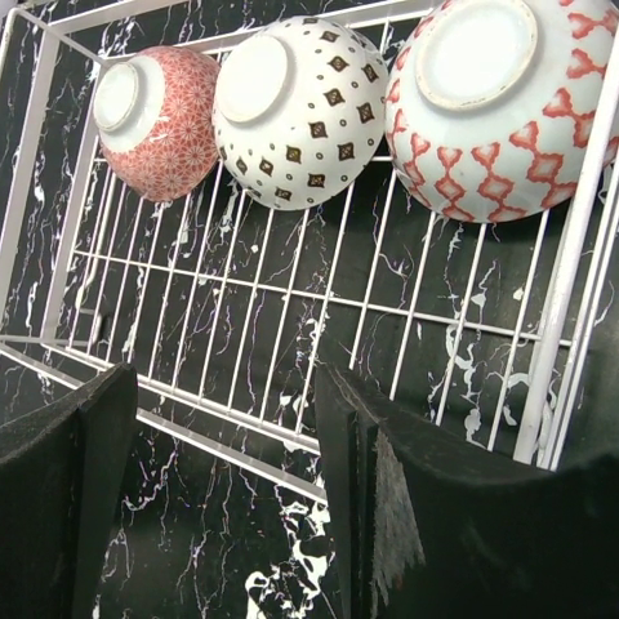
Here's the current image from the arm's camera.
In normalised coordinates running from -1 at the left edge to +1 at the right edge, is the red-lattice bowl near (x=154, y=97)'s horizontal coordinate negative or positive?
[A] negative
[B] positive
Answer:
A
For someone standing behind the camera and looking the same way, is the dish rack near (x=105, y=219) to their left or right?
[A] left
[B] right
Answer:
A
